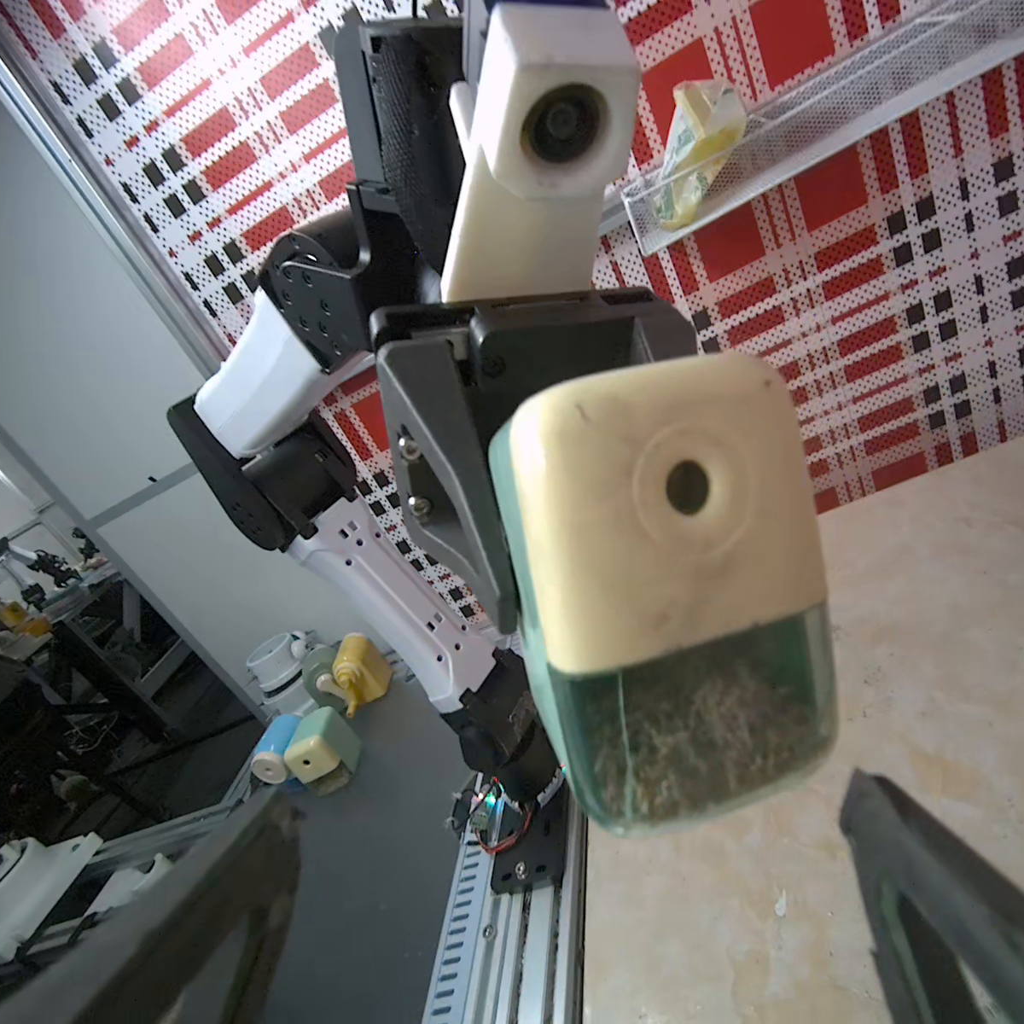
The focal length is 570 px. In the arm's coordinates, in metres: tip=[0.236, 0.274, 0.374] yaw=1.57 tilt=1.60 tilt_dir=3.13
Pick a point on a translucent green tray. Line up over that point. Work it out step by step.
Translucent green tray: at (699, 727)
Where the gripper would land: below the picture
Error right in the picture: about 0.025 m
Error up in the picture: about 0.010 m
Picture right, in the arm's axes = (cos(yaw), sin(yaw)) = (cos(1.57), sin(1.57)) = (0.001, 1.000)
Picture up, in the arm's axes = (-sin(yaw), cos(yaw)) = (-1.000, 0.001)
Move = error right * picture right + error up * picture up = 0.025 * (0.001, 1.000) + 0.010 * (-1.000, 0.001) = (-0.010, 0.025) m
New position = tip + move = (0.236, 0.274) + (-0.010, 0.025) = (0.226, 0.299) m
Length of the move = sqrt((-0.010)^2 + 0.025^2) = 0.027 m
Lined up before the move (within 0.02 m)? 0.027 >= 0.02, so no
